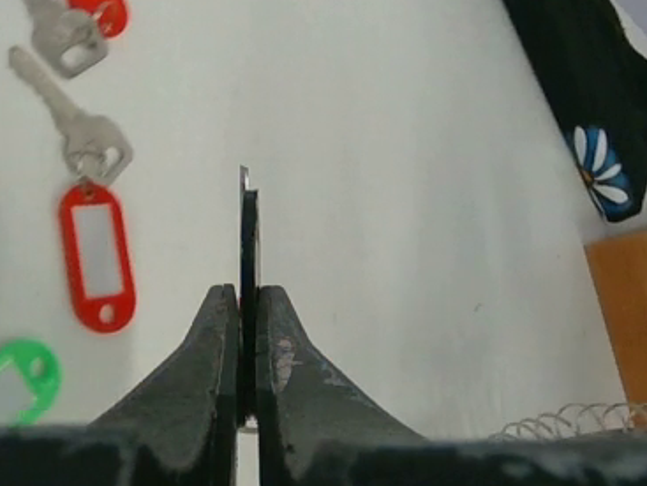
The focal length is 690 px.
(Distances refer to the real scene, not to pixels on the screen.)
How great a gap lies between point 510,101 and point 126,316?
0.352 metres

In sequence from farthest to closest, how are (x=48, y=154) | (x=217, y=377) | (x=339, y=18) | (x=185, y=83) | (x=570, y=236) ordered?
1. (x=570, y=236)
2. (x=339, y=18)
3. (x=185, y=83)
4. (x=48, y=154)
5. (x=217, y=377)

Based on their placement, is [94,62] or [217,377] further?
[94,62]

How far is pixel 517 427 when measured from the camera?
390 millimetres

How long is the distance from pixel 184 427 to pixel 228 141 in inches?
8.06

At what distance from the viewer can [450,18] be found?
445mm

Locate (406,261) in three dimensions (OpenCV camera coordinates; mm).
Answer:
(40, 9, 346)

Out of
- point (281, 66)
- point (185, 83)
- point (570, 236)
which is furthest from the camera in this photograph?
point (570, 236)

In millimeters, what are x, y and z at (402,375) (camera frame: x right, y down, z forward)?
(36, 61, 324)

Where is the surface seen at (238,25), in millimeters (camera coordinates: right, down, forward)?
(-36, -94, 290)

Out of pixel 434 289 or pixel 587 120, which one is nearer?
pixel 434 289

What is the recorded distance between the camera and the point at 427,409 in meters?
0.333

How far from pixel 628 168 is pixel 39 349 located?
1.588 feet

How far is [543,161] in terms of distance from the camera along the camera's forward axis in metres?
0.505

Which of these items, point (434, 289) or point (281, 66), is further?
point (434, 289)

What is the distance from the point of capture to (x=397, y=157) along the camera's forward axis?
0.361 m

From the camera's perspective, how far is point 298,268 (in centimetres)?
28.6

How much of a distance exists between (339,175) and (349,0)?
0.341 ft

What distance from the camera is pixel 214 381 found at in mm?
92

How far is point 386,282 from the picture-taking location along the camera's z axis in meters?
0.330

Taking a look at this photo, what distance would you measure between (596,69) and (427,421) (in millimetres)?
356

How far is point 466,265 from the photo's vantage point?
0.390m

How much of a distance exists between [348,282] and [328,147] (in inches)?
2.50
